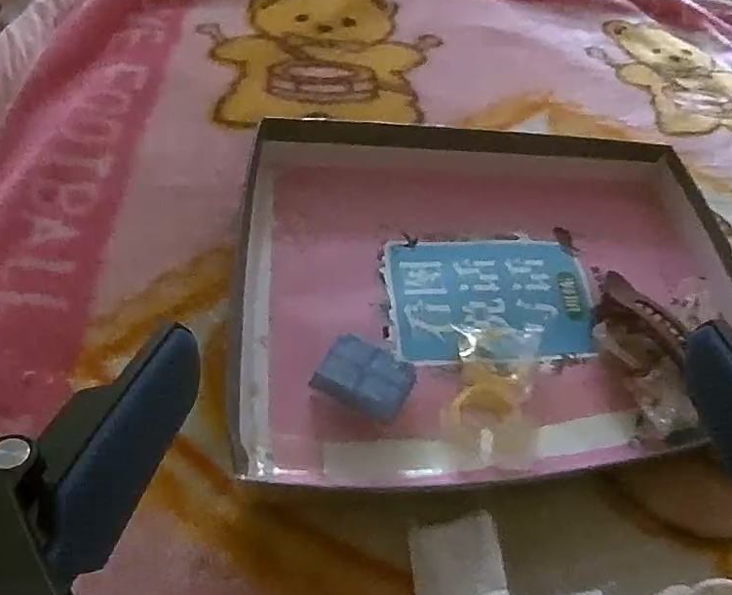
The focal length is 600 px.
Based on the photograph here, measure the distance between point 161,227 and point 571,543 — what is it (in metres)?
0.283

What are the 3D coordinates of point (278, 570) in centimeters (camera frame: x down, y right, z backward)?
(12.2, -4.1, -24.6)

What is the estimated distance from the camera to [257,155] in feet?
1.151

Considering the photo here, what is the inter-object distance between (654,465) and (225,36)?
449mm

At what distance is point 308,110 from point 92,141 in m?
0.159

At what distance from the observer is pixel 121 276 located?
0.324 meters

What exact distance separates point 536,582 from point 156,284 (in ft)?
0.812

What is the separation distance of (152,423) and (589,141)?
1.219 ft

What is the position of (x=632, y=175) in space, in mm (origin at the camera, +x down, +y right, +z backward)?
(-86, 197, -408)

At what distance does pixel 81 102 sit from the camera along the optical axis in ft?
1.288

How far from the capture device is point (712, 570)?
25.2cm

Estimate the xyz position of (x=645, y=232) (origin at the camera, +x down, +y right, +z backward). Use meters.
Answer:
(-0.040, 0.196, -0.389)

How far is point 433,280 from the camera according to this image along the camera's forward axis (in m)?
0.344

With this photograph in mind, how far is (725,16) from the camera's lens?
652 mm

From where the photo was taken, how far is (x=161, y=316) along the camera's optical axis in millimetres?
314

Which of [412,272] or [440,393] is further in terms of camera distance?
[412,272]

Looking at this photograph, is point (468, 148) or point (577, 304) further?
point (468, 148)

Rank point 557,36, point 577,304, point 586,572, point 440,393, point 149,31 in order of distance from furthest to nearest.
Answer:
1. point 557,36
2. point 149,31
3. point 577,304
4. point 440,393
5. point 586,572

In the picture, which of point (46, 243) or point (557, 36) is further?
point (557, 36)

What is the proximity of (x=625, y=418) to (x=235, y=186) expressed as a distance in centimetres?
27.0

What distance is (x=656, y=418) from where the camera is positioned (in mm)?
278

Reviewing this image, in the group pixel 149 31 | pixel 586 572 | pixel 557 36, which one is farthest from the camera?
pixel 557 36

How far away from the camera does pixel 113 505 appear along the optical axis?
83 millimetres
